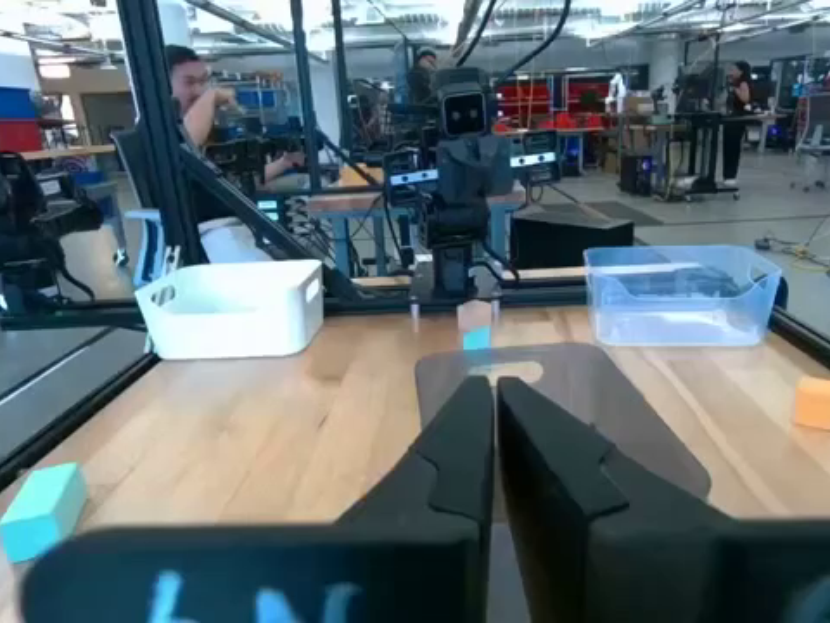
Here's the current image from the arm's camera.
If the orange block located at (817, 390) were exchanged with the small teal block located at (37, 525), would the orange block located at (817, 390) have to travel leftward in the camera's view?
yes
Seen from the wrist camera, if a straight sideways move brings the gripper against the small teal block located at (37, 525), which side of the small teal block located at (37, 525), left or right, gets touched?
right
